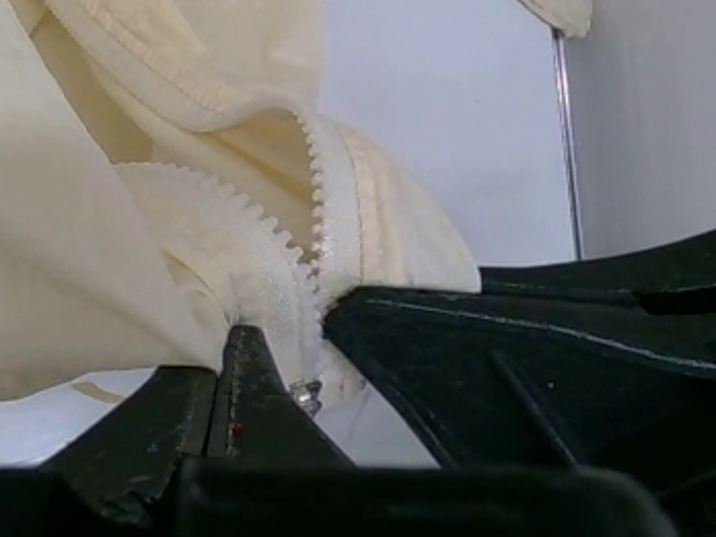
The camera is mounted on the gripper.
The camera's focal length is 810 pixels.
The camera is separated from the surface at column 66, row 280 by 16.3 centimetres.
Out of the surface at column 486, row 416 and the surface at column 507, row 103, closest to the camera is the surface at column 486, row 416.
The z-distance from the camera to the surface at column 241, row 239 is 15.5 centimetres.
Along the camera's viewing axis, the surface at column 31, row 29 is 29.6 centimetres out.
